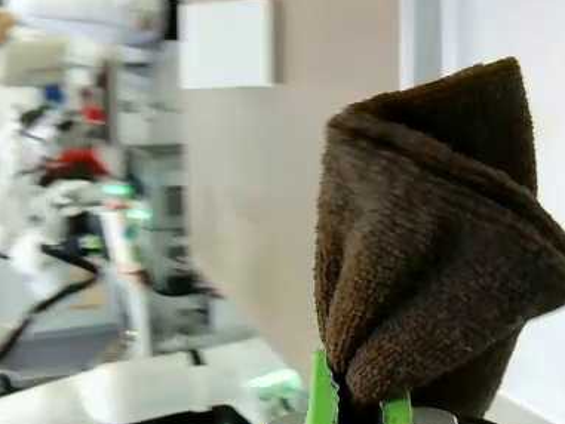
Depth-wise, of the point at (54, 58) and the folded cloth at (438, 254), the nearer is the folded cloth at (438, 254).
Depth-wise, of the point at (522, 362) and the point at (332, 378), the nearer is the point at (332, 378).
Depth-wise, of the point at (494, 205) and the point at (157, 313), the nearer is the point at (494, 205).
Depth-wise, of the point at (211, 175) and the point at (368, 197), the nearer is the point at (368, 197).
